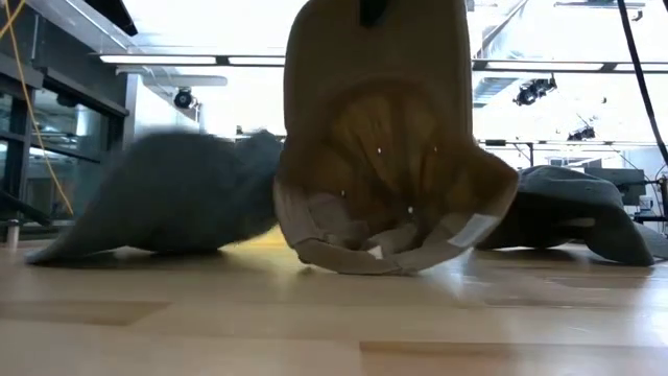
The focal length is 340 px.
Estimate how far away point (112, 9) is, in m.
0.364
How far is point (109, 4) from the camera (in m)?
0.361
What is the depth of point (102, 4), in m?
0.358
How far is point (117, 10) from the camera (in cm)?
36.7
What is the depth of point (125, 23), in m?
0.376
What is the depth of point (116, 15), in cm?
36.8
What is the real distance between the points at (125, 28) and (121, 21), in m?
0.067
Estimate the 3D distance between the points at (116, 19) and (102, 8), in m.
0.014
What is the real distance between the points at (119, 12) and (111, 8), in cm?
0.8
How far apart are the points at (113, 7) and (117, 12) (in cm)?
0.5
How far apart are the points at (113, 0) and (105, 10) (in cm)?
1.4
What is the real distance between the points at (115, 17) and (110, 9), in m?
0.008
